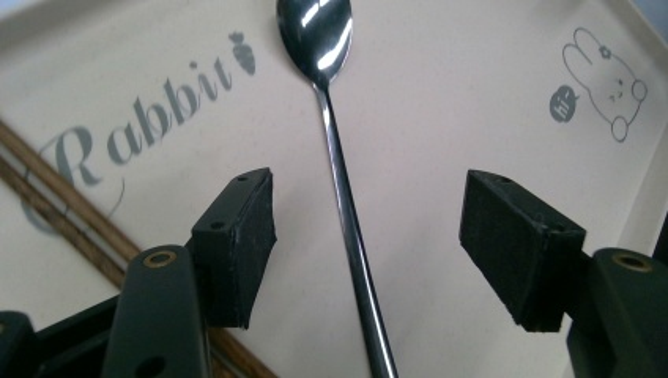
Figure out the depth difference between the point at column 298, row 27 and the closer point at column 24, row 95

3.8 cm

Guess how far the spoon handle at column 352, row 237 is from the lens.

14.2 cm

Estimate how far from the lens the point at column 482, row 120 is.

18.5 cm

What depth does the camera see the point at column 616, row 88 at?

23.5 cm

